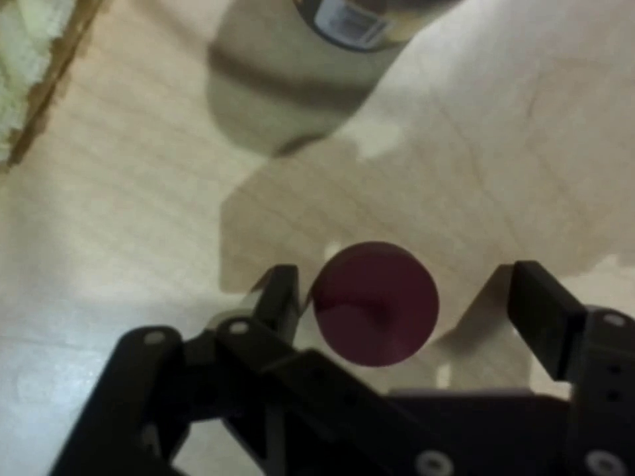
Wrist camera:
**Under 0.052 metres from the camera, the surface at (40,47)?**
no

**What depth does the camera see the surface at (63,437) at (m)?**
roughly 0.164 metres

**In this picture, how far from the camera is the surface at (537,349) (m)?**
roughly 0.150 metres

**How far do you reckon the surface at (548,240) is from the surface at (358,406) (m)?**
roughly 0.114 metres

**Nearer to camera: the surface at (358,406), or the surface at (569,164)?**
the surface at (358,406)

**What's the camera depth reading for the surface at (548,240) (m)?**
roughly 0.167 metres

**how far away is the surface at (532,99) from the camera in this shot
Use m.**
roughly 0.156 metres

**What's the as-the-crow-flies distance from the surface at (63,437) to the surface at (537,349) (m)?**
roughly 0.158 metres

